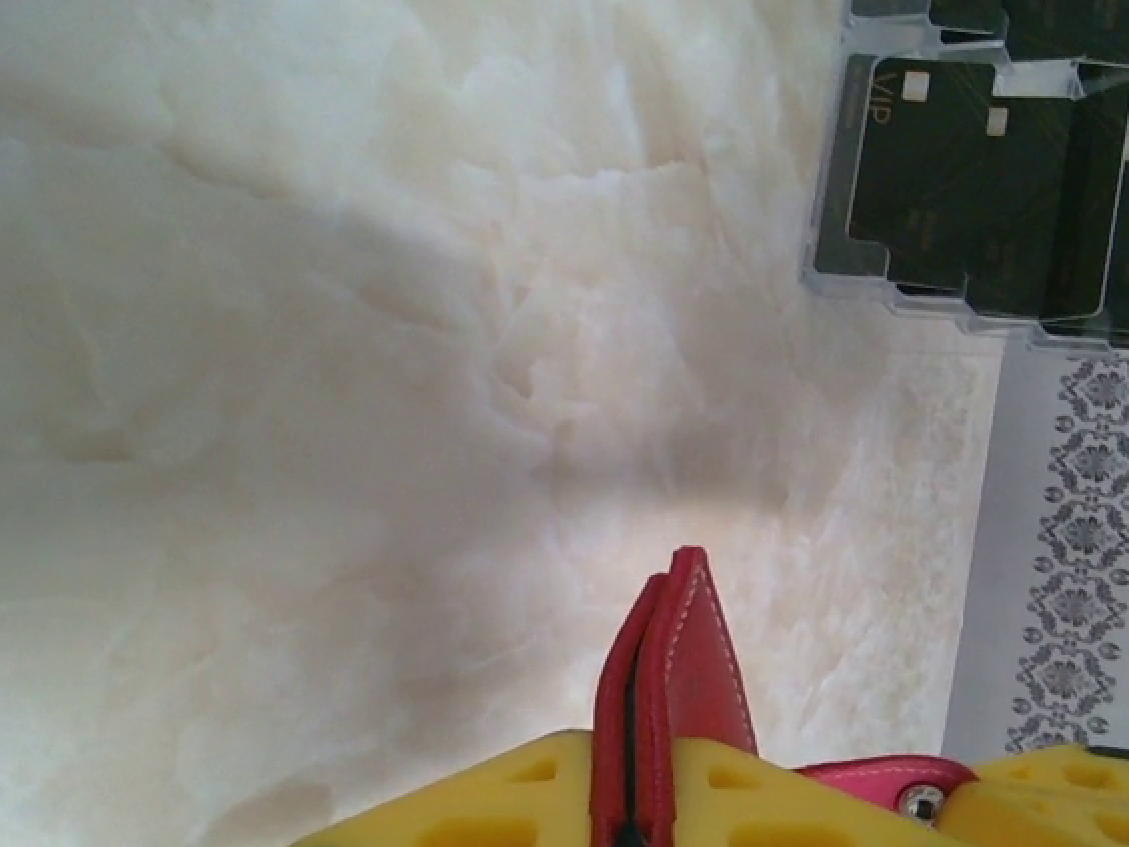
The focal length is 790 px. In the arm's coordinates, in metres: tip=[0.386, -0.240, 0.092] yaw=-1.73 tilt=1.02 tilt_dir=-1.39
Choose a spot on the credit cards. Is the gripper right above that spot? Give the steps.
Credit cards: at (1001, 169)
Spot straight below the gripper: (264, 643)
Offset right in the picture ≈ 0.257 m
Offset up in the picture ≈ 0.118 m
Picture right, in the arm's axes = (cos(yaw), sin(yaw)) = (cos(-1.73), sin(-1.73)) = (-0.159, -0.987)
Picture up, in the arm's axes = (-sin(yaw), cos(yaw)) = (0.987, -0.159)
Move = offset right · picture right + offset up · picture up = 0.257 · (-0.159, -0.987) + 0.118 · (0.987, -0.159) = (0.076, -0.272) m
Target = tip + move = (0.386, -0.240) + (0.076, -0.272) = (0.462, -0.512) m
Length of the move = √(0.076² + (-0.272)²) = 0.282 m
Lined up (within 0.02 m)? 0.282 ≥ 0.02, so no
